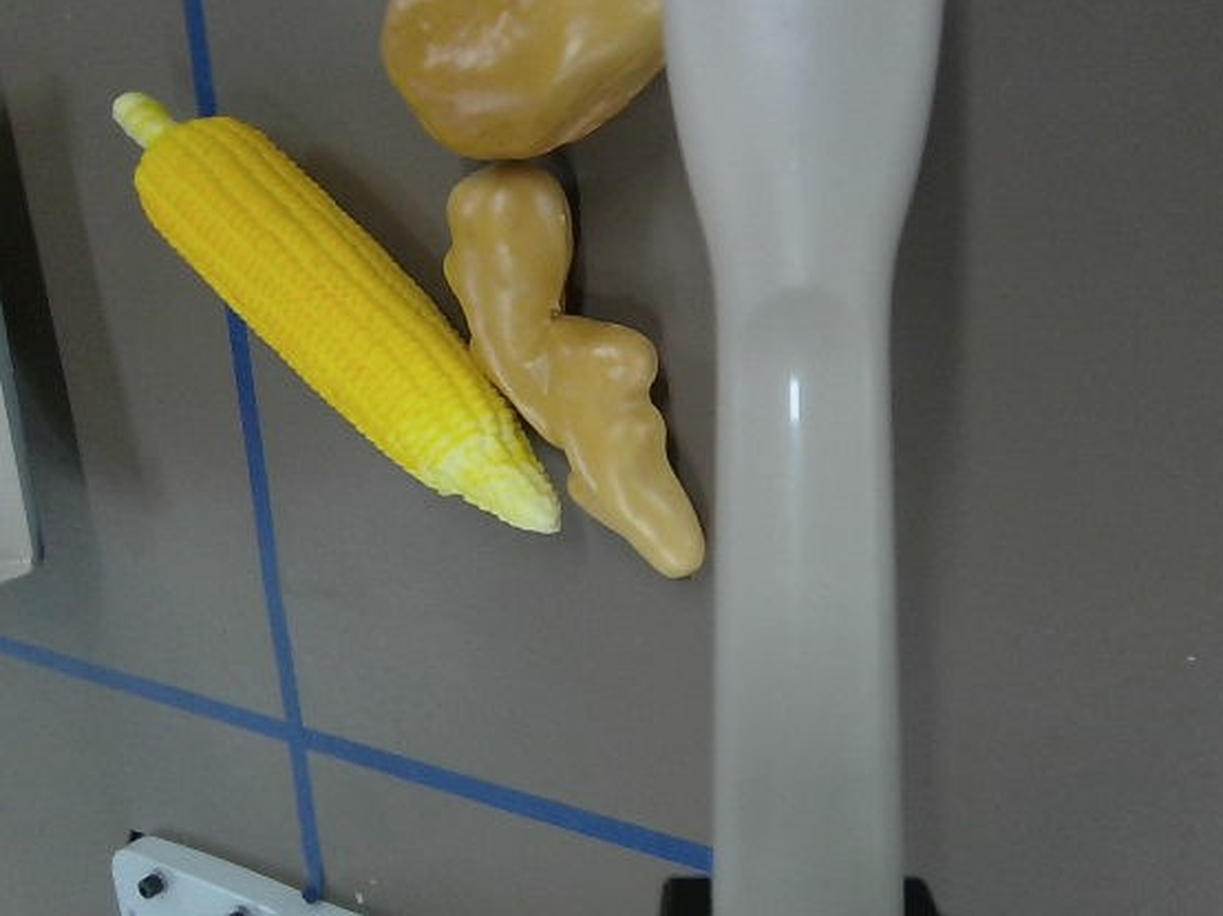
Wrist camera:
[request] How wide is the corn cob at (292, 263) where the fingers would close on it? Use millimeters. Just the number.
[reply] 46
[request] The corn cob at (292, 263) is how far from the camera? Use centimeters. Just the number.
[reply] 31.9
